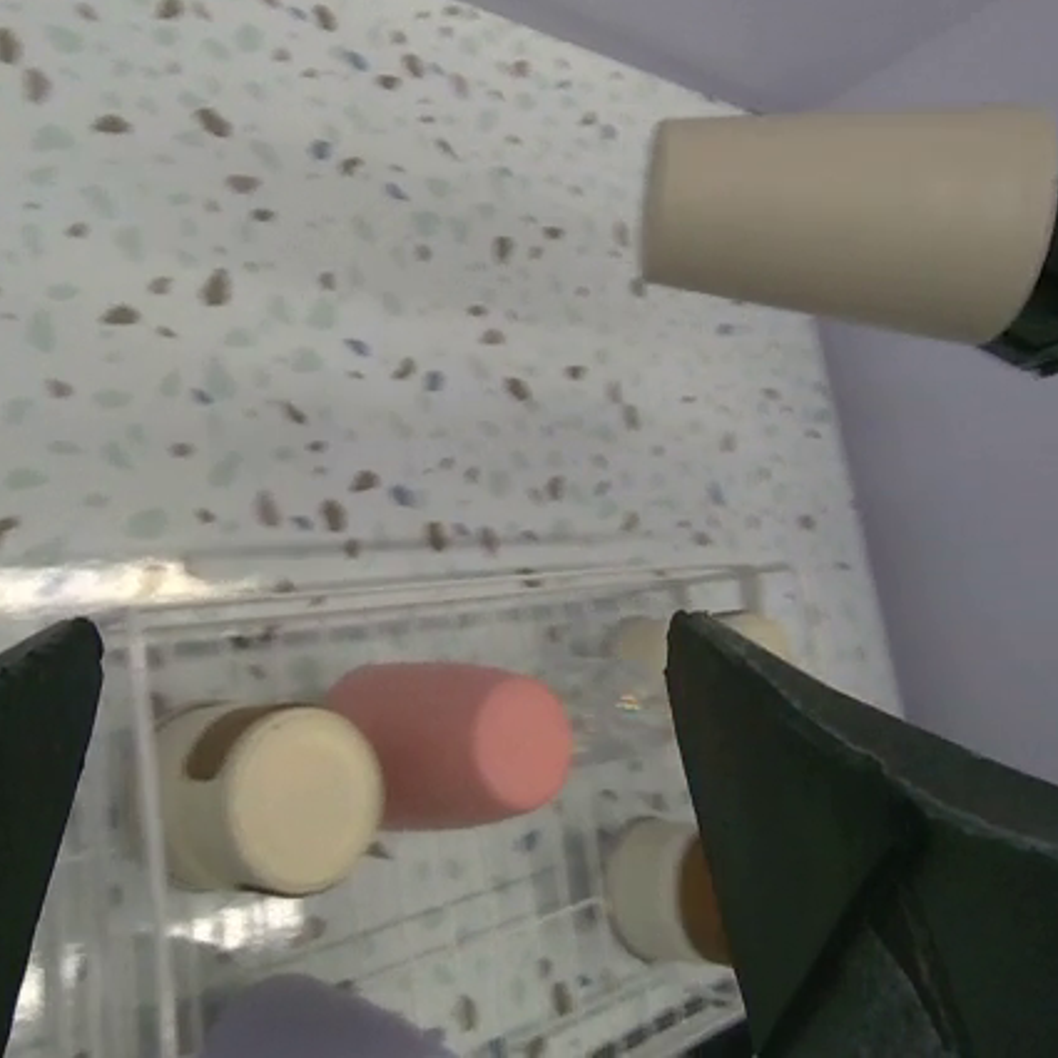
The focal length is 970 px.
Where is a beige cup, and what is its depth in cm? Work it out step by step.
Pixel: (907, 222)
Opposite edges: (647, 179), (1052, 233)
Size in the image = sqrt((1052 - 647)^2 + (233 - 179)^2) = 409 px
Physical size ≈ 13.3 cm
Distance = focal length * physical size / size in the image = 970 * 13.3 / 409 = 31.5 cm
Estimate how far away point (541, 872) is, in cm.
56.7
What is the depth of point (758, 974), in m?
0.11
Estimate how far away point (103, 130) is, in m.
0.51
